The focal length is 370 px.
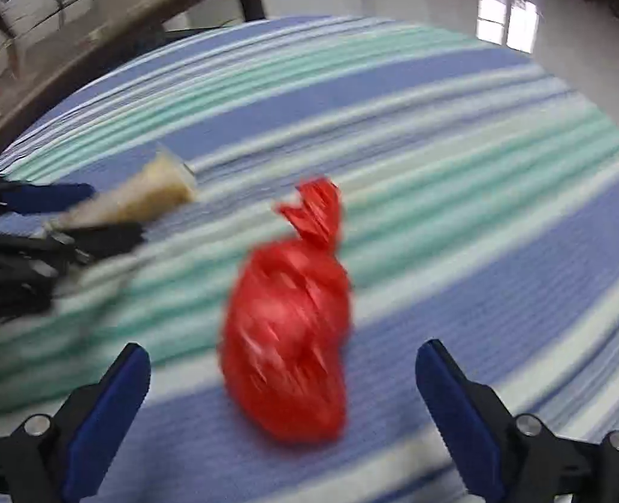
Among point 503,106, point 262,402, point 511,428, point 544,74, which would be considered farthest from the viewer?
point 544,74

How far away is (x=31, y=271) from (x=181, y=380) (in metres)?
0.076

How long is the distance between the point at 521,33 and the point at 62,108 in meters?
2.099

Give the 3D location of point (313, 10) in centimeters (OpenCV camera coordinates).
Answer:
(4.6, -130.6, 169.2)

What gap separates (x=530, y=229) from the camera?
17.2cm

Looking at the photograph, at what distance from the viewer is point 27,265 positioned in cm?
10.1

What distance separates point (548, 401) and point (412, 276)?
0.278 ft

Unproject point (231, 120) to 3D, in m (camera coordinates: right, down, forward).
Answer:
(-0.056, -0.096, 0.254)

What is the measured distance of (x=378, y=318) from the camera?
153 millimetres

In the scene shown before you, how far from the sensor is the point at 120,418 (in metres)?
0.084

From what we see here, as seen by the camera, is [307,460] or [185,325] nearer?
[307,460]

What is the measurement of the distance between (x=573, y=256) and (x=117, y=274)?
0.244m

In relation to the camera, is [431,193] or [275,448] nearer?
[275,448]

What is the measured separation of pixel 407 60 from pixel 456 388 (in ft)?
0.977

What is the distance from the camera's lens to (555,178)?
194mm

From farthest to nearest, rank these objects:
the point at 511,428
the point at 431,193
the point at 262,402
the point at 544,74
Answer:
the point at 544,74 → the point at 431,193 → the point at 262,402 → the point at 511,428

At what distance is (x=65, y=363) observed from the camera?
5.83 inches

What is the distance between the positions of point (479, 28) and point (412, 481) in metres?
2.036

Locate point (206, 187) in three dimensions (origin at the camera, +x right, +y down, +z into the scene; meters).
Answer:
(-0.061, -0.038, 0.211)

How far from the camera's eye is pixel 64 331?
0.522 feet

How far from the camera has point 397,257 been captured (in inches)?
6.70

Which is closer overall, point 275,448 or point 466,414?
point 466,414

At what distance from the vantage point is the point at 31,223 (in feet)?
0.708
